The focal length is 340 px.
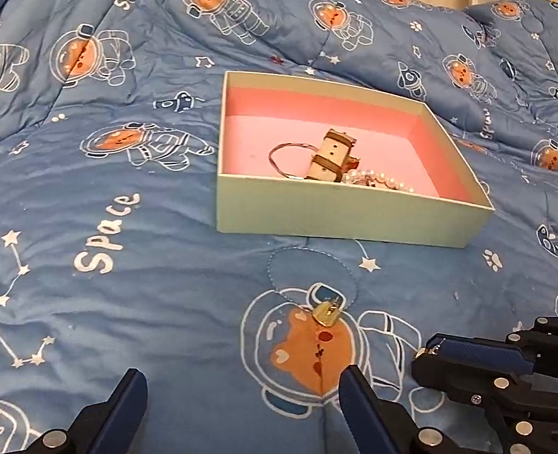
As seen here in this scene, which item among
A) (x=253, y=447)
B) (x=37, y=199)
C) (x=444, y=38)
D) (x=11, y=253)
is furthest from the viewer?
(x=444, y=38)

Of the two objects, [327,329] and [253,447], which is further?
[327,329]

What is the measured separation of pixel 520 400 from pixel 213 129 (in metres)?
0.311

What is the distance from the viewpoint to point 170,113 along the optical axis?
0.334 metres

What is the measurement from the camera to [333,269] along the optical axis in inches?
7.96

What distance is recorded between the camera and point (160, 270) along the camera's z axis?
0.561 ft

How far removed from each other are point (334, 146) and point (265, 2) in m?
0.373

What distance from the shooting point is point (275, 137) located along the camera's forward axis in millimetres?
295

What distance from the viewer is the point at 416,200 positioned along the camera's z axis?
20.4 centimetres

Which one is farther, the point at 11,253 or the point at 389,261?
the point at 389,261

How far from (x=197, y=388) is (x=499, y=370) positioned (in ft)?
0.430

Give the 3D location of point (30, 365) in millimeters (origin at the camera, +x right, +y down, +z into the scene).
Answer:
(-112, 59, 111)

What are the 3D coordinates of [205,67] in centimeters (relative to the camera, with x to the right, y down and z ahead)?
(-9.1, -21.5, 40.5)

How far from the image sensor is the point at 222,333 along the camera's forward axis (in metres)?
0.149

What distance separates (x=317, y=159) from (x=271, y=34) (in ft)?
1.099

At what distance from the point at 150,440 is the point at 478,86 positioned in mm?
685

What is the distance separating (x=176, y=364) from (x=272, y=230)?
108 mm

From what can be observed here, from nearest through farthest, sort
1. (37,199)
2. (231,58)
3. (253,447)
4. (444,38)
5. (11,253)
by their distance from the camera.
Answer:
(253,447)
(11,253)
(37,199)
(231,58)
(444,38)

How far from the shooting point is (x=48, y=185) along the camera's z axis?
21.1cm

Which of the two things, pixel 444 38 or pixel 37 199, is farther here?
pixel 444 38

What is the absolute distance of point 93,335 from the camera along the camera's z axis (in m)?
0.132

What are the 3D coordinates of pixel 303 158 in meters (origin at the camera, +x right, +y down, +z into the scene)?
(0.021, -0.058, 0.281)

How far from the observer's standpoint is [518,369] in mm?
117
